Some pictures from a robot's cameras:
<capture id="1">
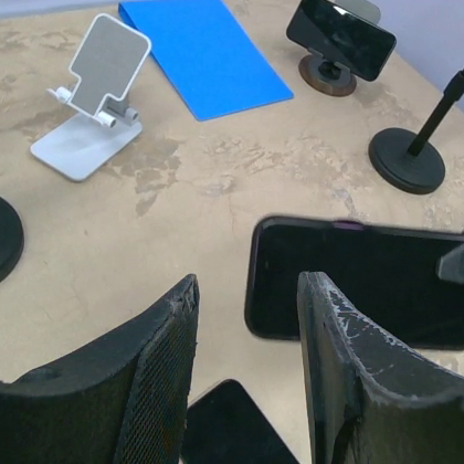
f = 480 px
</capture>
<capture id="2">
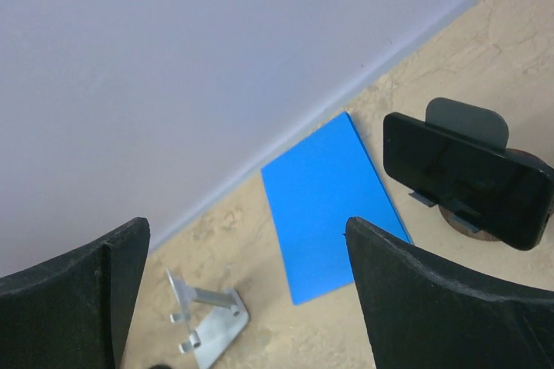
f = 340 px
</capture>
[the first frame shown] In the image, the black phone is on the right.
